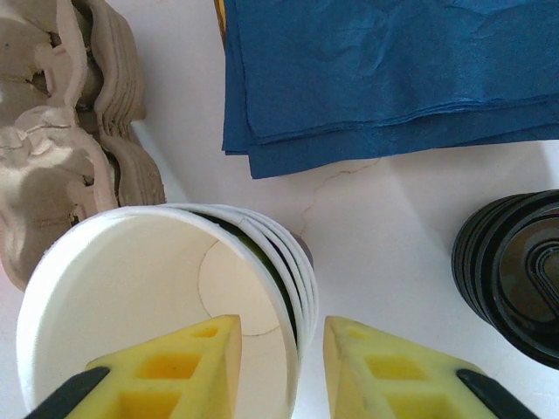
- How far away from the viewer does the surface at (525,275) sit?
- 18.3 centimetres.
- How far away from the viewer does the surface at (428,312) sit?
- 24.7 centimetres.
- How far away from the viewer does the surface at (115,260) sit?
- 12.9 centimetres.
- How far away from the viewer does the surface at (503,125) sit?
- 18.2 centimetres.
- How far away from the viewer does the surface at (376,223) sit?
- 25.6 centimetres.
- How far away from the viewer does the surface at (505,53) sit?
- 17.9 centimetres.
